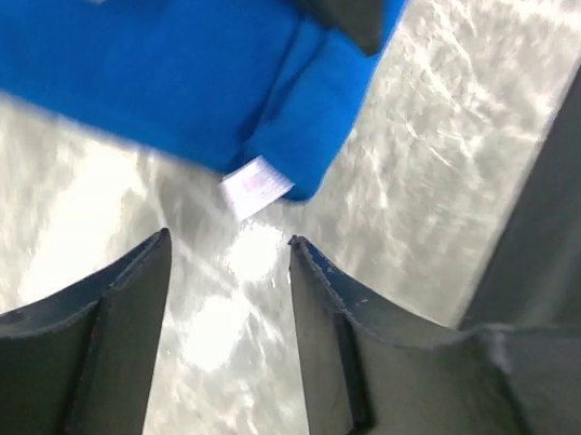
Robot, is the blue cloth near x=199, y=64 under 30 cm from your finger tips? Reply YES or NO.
YES
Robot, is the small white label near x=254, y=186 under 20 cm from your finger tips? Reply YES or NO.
YES
